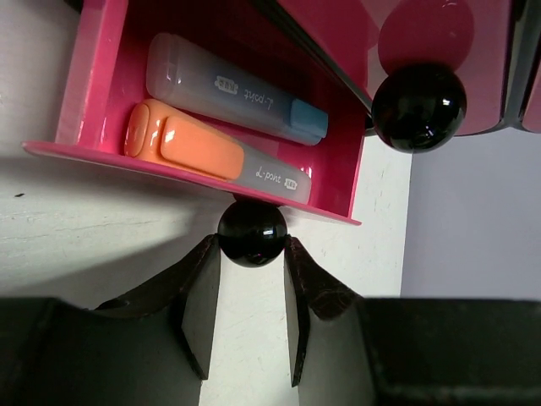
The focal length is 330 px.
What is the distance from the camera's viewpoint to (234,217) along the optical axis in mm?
137

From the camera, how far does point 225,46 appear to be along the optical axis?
0.14 meters

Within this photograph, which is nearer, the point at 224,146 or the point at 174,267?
the point at 174,267

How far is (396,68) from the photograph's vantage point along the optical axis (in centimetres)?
11.1

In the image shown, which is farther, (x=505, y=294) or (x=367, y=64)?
(x=505, y=294)

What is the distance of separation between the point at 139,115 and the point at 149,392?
81 millimetres

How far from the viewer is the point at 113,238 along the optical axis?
12.9 centimetres

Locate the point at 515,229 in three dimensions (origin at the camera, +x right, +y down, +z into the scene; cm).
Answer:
(38.9, 3.6, 50.8)

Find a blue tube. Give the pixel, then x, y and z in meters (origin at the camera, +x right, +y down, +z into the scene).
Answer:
(229,89), at (-0.014, -0.046, 0.131)

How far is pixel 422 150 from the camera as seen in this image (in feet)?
0.37

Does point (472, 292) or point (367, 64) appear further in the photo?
point (472, 292)

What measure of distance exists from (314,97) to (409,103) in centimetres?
10.4

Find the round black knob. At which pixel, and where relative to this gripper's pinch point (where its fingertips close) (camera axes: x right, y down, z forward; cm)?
(252, 231), offset (0.1, -0.7, -1.6)

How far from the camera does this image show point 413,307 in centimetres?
3.3

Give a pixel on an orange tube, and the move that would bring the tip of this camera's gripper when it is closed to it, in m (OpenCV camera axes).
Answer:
[204,152], offset (-0.017, -0.037, -0.026)

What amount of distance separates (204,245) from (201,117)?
0.05m

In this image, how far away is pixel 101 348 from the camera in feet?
0.17

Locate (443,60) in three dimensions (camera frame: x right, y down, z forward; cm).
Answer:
(5.7, -4.6, 10.4)

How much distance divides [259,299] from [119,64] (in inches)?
6.21

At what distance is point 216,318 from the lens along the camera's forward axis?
184 millimetres
